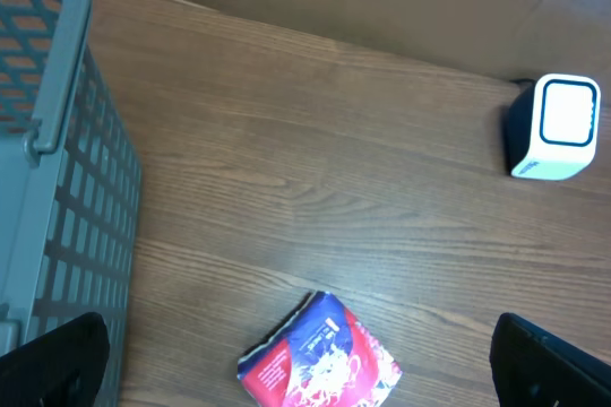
gap between jaw tips and the grey basket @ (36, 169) (cm)?

About 19.3 cm.

